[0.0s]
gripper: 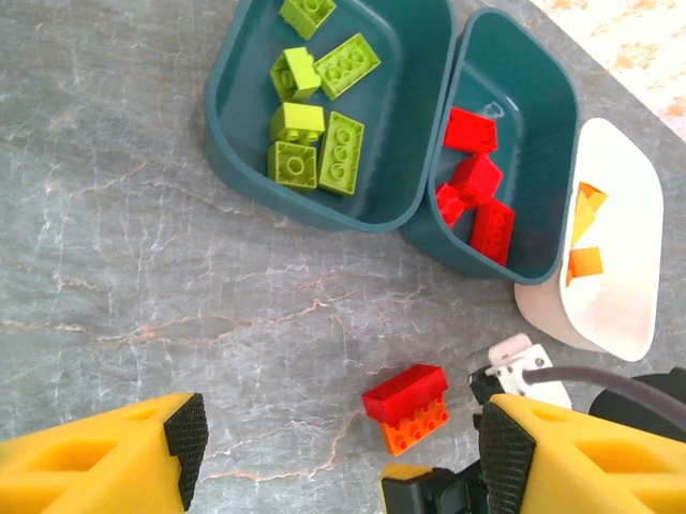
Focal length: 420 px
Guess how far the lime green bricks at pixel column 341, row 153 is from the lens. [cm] Approximately 34.7 cm.
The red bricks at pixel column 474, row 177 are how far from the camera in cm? Its depth is about 38.8 cm.
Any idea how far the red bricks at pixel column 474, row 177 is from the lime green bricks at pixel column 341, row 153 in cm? Approximately 13.0 cm.
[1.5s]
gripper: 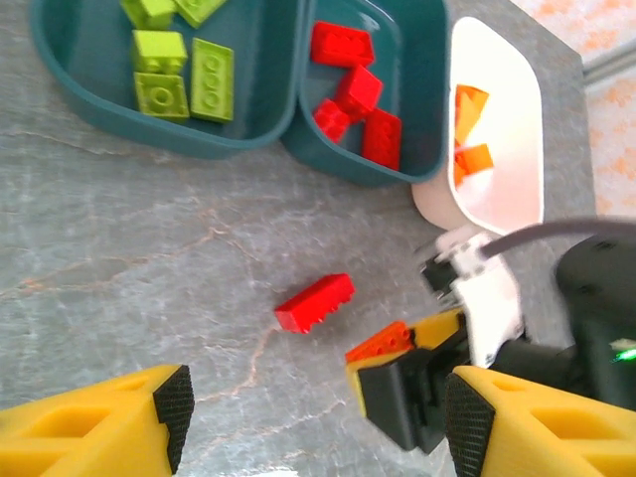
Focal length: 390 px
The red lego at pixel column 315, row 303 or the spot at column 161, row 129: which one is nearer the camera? It looks like the spot at column 161, row 129 is nearer.
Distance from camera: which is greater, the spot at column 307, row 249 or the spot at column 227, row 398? The spot at column 307, row 249 sits farther back.
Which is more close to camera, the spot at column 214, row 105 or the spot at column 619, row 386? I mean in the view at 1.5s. It's the spot at column 619, row 386.
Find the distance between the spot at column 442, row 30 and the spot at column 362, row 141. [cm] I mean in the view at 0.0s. The distance is about 11.7 cm.
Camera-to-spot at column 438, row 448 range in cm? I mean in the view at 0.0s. Roughly 37.1 cm.
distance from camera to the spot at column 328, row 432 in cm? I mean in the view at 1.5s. I'd say 33.8 cm.
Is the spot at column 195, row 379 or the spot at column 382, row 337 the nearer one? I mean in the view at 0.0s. Going with the spot at column 195, row 379.
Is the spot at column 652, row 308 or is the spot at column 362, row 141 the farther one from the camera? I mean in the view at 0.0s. the spot at column 652, row 308
